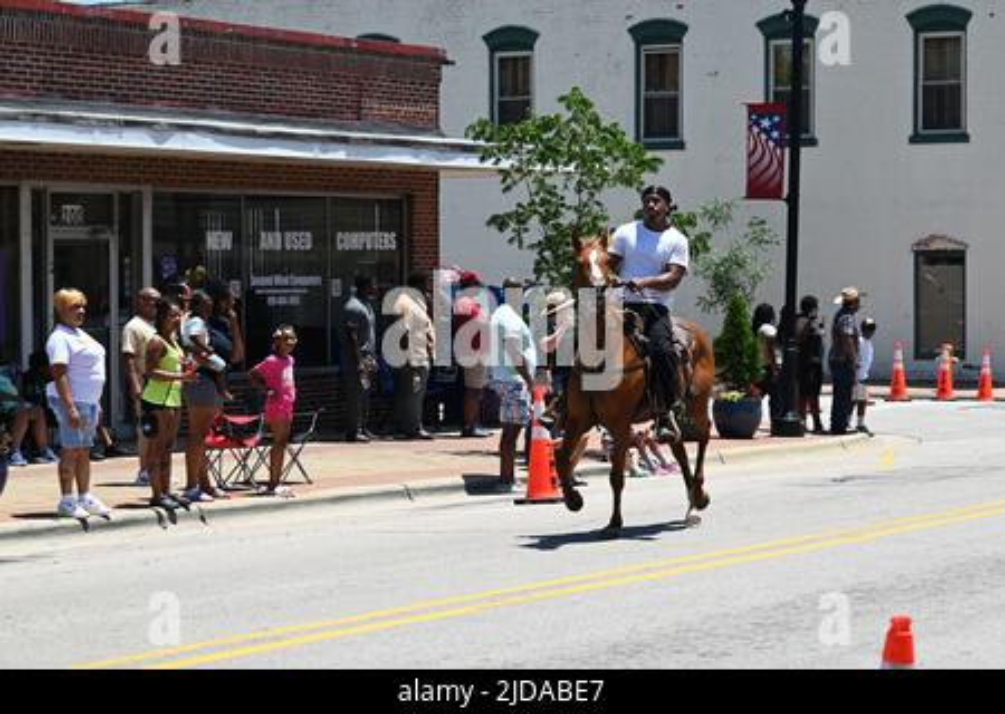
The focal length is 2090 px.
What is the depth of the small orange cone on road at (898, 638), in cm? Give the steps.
Opposite edges: (898, 615), (898, 668)
Actual size ≈ 21.1 cm
Size in the image = 668 - 615 = 53 px
Distance = focal length · actual size / size in the image = 2090 · 21.1 / 53 = 832.1 cm
